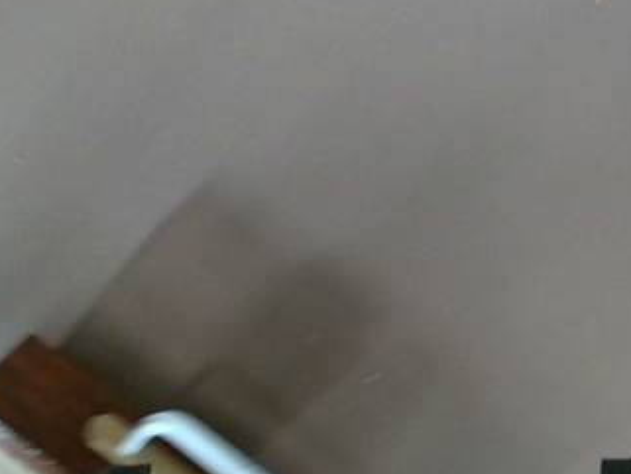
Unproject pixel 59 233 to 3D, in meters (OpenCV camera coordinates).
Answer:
(-0.174, -0.004, 0.558)

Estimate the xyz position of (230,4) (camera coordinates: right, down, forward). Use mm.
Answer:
(-53, -148, 491)

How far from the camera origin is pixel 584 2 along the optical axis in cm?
45.8

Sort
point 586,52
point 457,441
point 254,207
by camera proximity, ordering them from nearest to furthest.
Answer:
1. point 586,52
2. point 254,207
3. point 457,441

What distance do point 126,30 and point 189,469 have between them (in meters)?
0.274

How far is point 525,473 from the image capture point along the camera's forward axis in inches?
22.72

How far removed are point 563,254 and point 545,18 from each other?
0.534 feet

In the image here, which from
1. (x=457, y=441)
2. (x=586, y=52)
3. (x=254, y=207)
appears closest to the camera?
(x=586, y=52)

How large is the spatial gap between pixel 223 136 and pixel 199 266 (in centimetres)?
9.6

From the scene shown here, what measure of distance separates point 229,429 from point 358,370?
110 millimetres

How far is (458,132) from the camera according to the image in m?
0.497

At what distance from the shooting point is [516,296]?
531 millimetres

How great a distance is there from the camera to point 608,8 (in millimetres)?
457

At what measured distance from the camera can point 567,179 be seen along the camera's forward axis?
49.8 cm

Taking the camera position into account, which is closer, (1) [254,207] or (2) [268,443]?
(1) [254,207]

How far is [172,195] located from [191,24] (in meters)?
0.117

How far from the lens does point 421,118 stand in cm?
49.8

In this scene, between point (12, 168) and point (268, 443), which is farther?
point (268, 443)

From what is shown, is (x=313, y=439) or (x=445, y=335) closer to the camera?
(x=445, y=335)

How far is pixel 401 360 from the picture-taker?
55.9 cm

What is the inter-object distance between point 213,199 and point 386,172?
0.120 meters

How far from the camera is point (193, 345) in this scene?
0.575 meters

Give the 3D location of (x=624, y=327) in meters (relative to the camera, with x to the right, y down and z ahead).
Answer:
(0.222, 0.066, 0.526)
